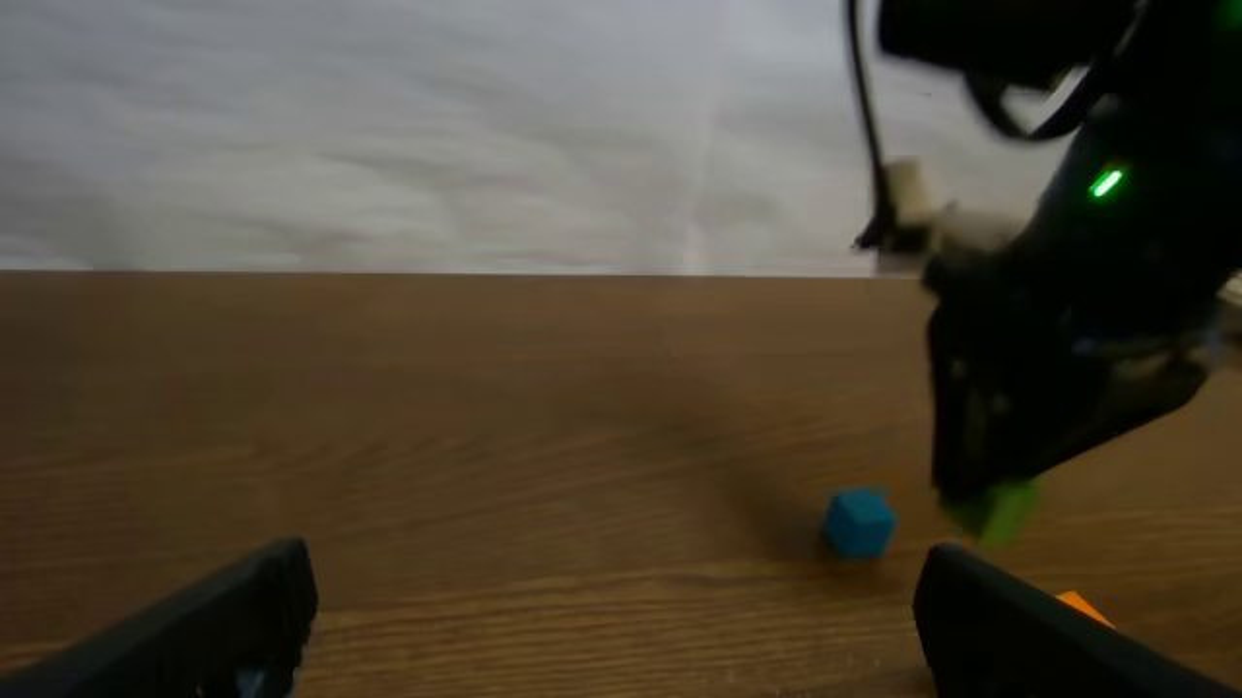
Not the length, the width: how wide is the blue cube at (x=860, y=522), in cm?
The blue cube at (x=860, y=522): about 3.6 centimetres.
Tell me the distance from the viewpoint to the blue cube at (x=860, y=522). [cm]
Close to 33.8 centimetres.
